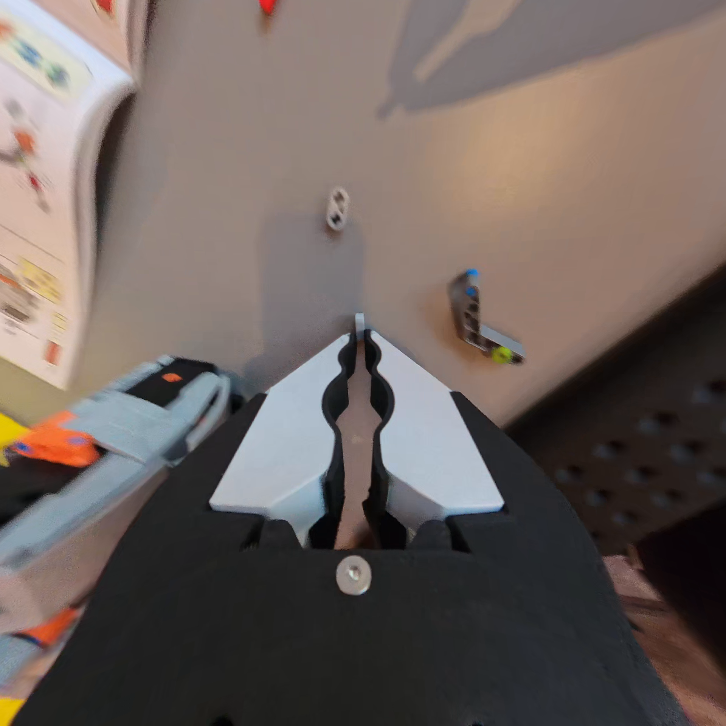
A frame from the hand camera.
distant one of pixel x=560, y=498, the grey two-hole connector seen at x=337, y=208	The grey two-hole connector seen at x=337, y=208
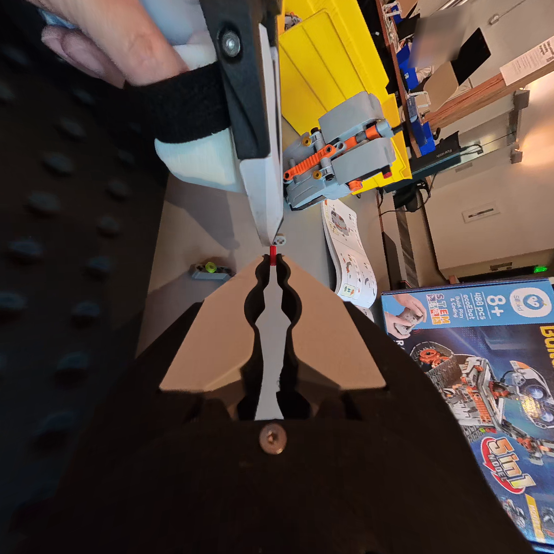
distant one of the green peg seen at x=211, y=270, pixel x=122, y=368	The green peg seen at x=211, y=270
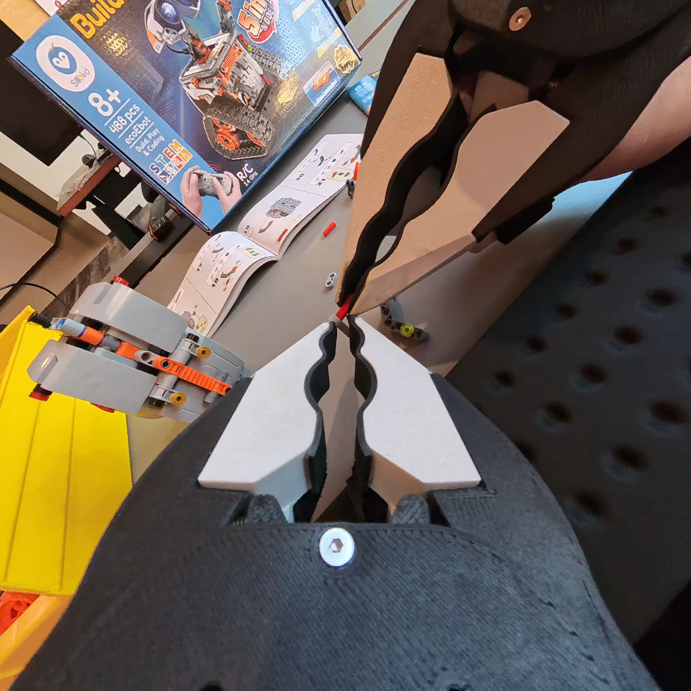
distant one of pixel x=30, y=580, the box seen at x=179, y=101	The box seen at x=179, y=101
